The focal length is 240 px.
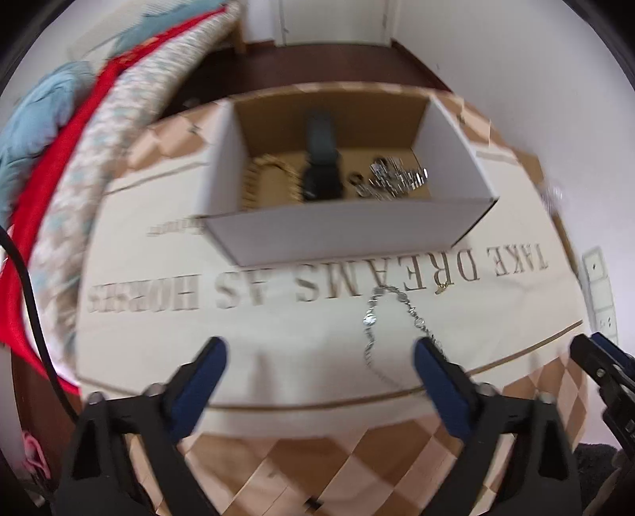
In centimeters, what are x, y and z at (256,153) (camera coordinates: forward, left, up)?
(21.3, 6.1, 11.3)

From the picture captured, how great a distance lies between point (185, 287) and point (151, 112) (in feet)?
1.581

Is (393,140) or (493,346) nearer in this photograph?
(493,346)

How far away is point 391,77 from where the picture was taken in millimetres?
1073

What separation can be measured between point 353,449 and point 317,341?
8.4 centimetres

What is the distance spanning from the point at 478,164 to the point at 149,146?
0.373 m

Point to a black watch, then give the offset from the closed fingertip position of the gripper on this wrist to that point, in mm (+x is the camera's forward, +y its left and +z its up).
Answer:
(321, 170), offset (35, -2, 106)

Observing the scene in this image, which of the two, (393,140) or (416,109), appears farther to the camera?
(393,140)

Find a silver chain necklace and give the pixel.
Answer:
[370, 319]

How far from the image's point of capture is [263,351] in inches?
6.23

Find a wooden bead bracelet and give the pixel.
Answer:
(261, 178)

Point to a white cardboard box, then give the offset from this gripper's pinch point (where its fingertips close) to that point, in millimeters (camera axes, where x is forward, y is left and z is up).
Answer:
[337,234], offset (17, -11, 56)

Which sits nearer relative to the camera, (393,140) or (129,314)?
(129,314)

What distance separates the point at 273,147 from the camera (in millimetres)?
210

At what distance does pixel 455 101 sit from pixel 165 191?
0.426 meters

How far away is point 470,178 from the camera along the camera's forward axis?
0.461 ft

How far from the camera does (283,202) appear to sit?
198mm

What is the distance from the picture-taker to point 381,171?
0.676 ft

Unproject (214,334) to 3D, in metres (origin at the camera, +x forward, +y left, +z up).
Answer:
(0.162, 0.076, -0.048)

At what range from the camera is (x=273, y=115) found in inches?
6.92

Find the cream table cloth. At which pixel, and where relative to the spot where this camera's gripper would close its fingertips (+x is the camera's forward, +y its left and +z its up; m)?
[277,329], offset (0.033, 0.029, -0.007)

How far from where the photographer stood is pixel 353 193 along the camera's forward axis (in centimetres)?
20.2
